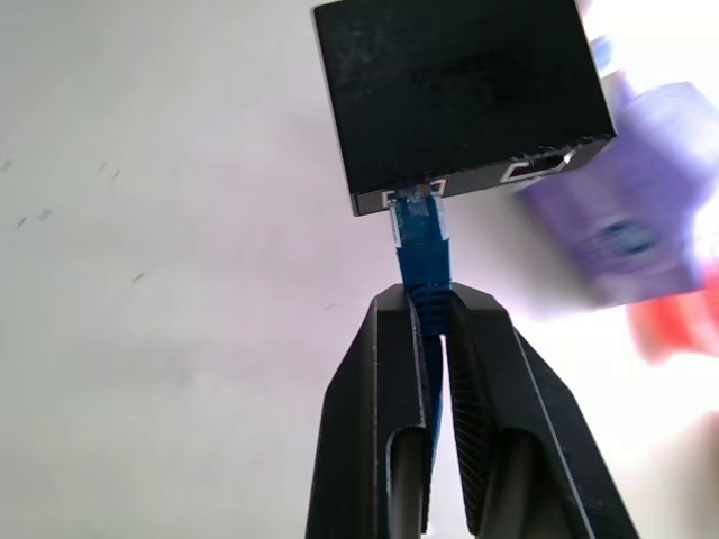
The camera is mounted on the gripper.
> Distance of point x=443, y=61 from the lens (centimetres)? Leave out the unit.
9.1
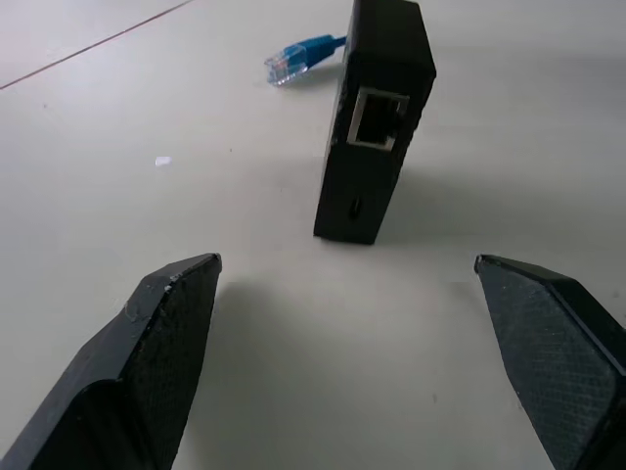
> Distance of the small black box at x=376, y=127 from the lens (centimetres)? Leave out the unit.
8.9
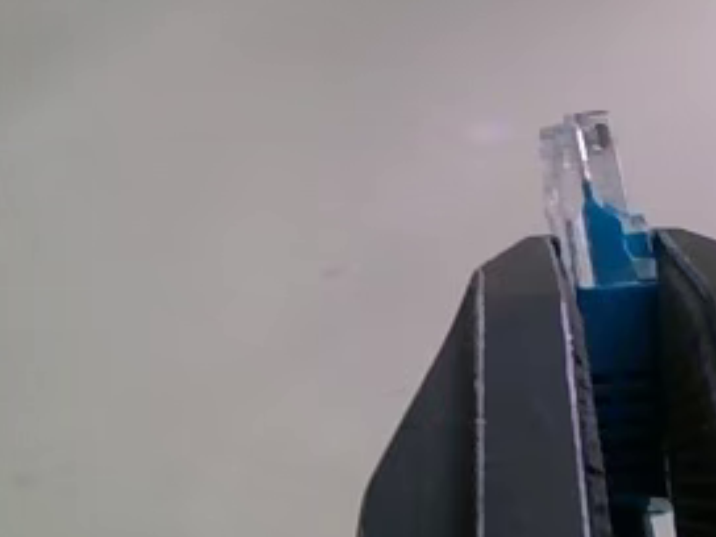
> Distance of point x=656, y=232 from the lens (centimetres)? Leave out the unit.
9.1
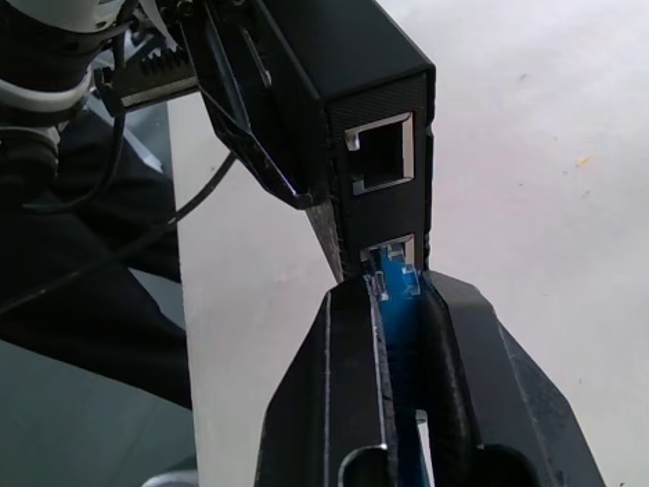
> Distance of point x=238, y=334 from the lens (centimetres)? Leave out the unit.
27.0
